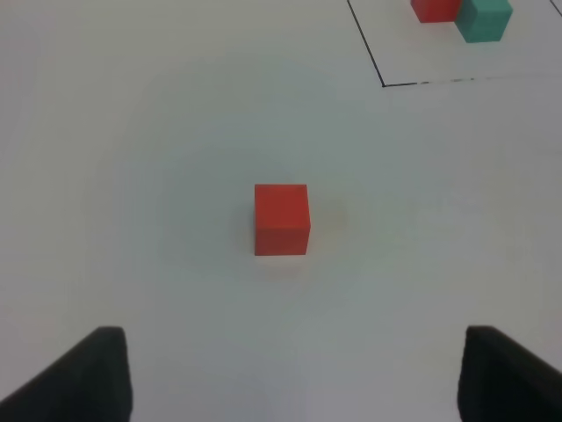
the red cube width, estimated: 1.5 in
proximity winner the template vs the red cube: the red cube
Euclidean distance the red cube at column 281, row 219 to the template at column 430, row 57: 10.3 in
